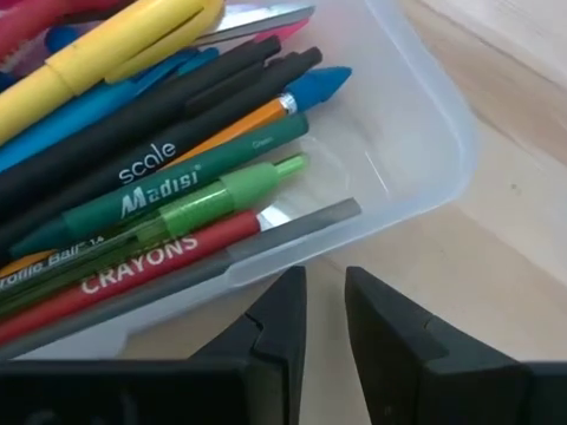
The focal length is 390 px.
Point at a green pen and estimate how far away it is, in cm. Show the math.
Location: (92, 217)
Endpoints: (11, 253), (307, 125)
Size in the image = √((307 − 11)² + (253 − 125)²) = 322 px
Real size ≈ 8.9 cm
Distance from the camera = focal length × real size / size in the image = 390 × 8.9 / 322 = 10.8 cm
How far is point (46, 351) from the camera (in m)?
0.10
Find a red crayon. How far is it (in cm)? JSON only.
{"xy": [197, 246], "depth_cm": 10.8}
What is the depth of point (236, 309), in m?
0.11
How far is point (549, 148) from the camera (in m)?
0.15
